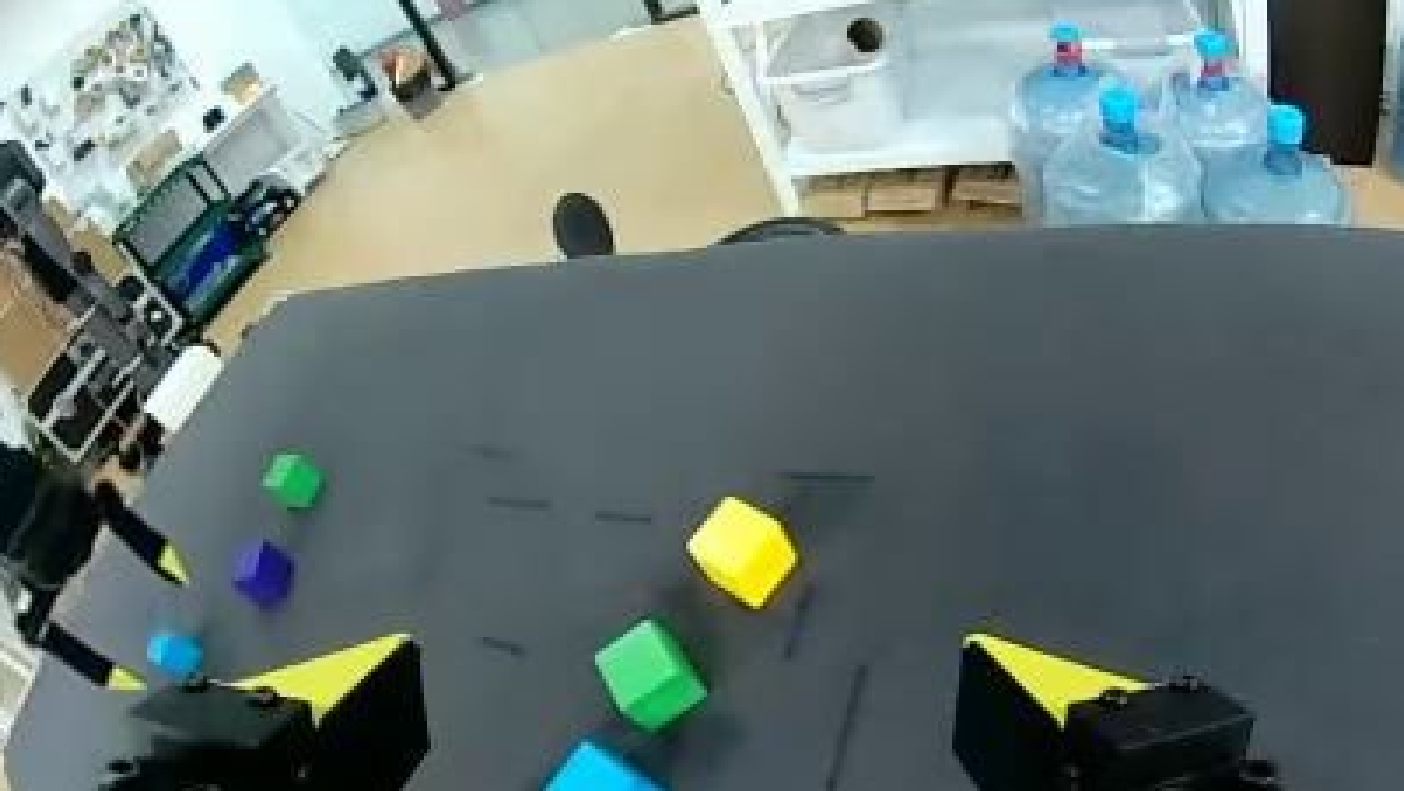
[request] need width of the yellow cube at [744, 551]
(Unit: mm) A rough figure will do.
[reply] 42 millimeters
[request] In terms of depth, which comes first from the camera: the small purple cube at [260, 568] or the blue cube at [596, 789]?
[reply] the blue cube
